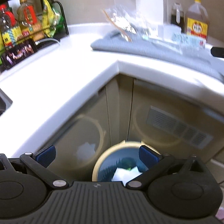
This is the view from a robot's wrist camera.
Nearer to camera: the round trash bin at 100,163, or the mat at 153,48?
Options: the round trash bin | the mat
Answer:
the mat
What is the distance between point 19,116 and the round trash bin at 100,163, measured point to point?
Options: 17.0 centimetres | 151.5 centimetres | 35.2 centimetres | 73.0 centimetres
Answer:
35.2 centimetres
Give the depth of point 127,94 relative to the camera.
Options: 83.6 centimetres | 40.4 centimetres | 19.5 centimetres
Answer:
40.4 centimetres
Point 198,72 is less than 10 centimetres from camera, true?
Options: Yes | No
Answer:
No
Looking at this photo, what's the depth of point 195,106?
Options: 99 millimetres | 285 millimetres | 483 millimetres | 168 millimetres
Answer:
285 millimetres
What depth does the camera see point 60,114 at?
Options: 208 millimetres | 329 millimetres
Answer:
208 millimetres
